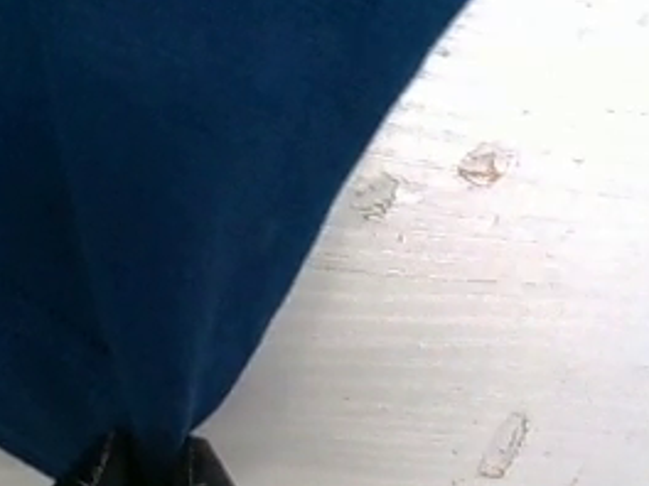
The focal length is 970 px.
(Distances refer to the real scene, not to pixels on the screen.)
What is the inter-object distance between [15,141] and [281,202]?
0.126ft

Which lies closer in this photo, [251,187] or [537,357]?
[251,187]

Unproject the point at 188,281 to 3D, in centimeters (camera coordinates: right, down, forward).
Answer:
(-2.0, 0.6, 14.3)

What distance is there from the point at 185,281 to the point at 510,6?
0.190ft

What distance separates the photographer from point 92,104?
0.425 ft

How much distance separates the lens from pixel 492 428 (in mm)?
165

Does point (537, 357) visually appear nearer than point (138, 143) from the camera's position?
No

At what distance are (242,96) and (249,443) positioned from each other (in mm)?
61

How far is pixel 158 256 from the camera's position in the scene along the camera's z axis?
0.141 m

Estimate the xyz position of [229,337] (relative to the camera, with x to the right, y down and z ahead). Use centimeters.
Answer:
(-1.5, 1.5, 15.0)

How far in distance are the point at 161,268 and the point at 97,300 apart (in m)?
0.011

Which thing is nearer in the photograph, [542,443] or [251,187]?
[251,187]

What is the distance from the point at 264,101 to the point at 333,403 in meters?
0.053

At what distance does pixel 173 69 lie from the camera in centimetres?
12.9

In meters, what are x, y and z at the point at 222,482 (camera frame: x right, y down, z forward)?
(-0.013, 0.031, 0.122)

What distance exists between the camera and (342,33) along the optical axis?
0.131m

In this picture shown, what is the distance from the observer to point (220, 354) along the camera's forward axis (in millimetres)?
150

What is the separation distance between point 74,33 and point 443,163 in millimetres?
54

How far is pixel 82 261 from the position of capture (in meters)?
0.141

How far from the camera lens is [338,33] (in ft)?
0.429

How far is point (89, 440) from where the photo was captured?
0.503 ft
